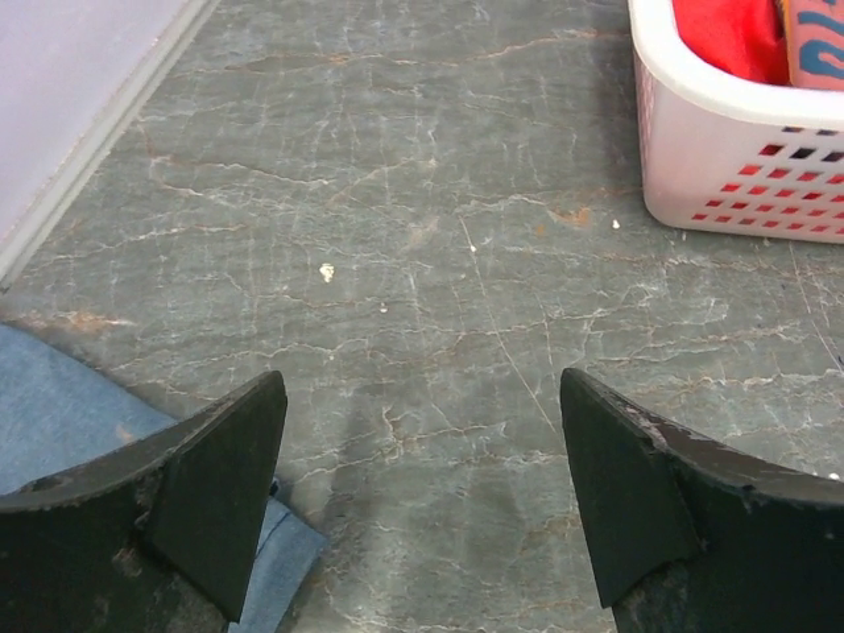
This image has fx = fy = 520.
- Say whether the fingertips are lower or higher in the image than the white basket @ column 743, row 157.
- Lower
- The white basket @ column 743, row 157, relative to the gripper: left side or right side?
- Right
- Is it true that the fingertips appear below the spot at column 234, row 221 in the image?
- Yes
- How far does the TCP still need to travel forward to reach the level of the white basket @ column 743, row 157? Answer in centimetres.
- 7.7 centimetres
